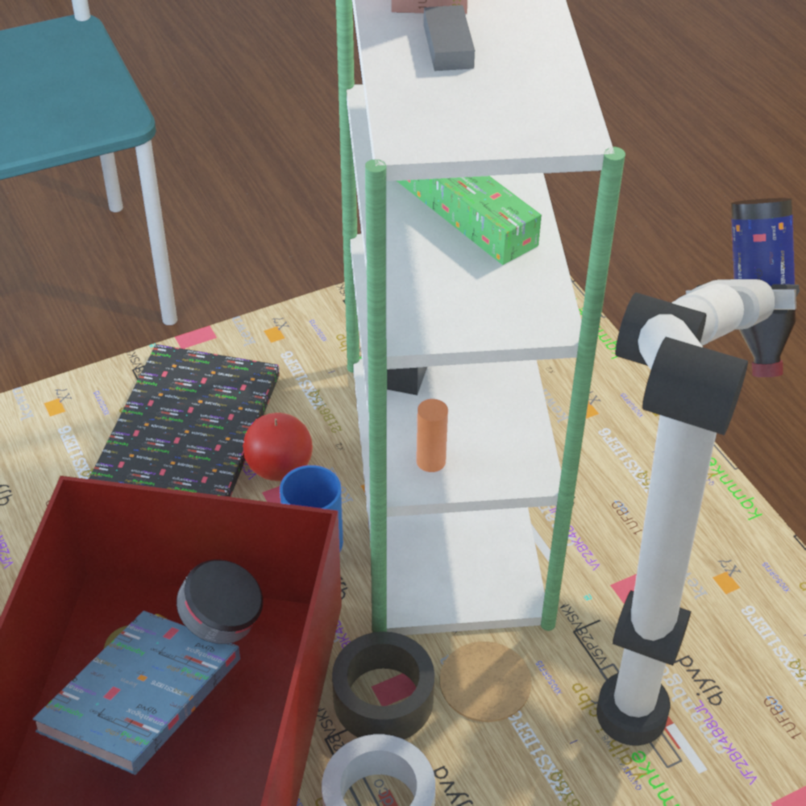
Query: What's the distance from my viewpoint to the book at pixel (136, 692)?
Result: ~142cm
Query: Determine whether the spot at (802, 223) is positioned farther from the camera than the can at pixel (219, 601). (Y/N)
Result: Y
Query: distance from camera to the cylinder at pixel (432, 435)?
Result: ~141cm
